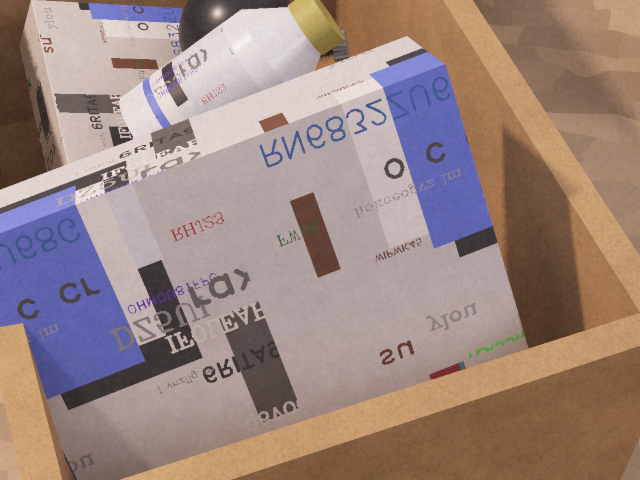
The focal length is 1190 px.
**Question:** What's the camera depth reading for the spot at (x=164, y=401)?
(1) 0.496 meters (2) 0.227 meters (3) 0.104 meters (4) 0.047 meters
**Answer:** 1

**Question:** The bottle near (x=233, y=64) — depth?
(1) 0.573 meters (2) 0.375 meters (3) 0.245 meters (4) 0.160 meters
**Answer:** 1

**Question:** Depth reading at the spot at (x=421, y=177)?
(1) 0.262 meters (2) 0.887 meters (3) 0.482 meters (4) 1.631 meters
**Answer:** 3

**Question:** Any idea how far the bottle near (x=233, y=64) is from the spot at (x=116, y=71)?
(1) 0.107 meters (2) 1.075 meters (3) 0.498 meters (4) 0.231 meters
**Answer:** 1

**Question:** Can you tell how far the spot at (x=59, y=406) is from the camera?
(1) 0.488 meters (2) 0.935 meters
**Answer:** 1

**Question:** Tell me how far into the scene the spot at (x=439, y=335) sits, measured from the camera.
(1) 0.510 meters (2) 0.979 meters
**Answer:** 1

